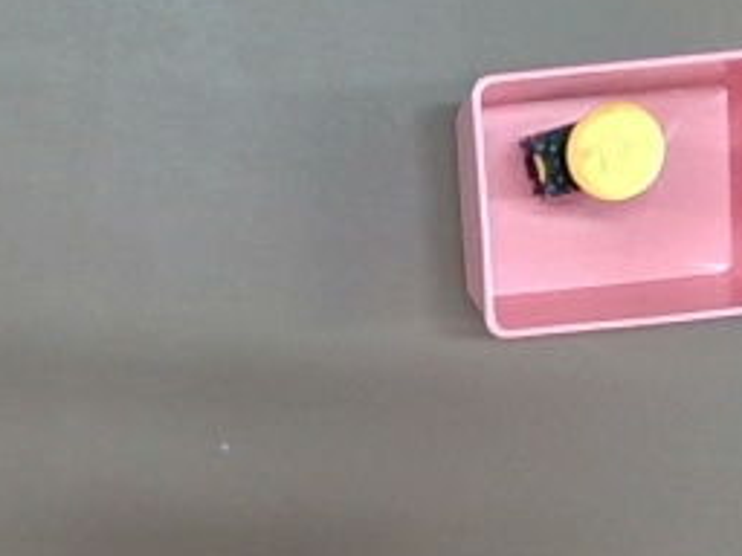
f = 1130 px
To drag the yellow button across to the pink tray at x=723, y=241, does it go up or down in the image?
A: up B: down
B
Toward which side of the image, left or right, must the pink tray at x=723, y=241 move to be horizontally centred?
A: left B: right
A
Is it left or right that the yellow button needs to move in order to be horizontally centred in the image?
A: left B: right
A
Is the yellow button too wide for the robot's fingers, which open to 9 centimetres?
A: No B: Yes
A
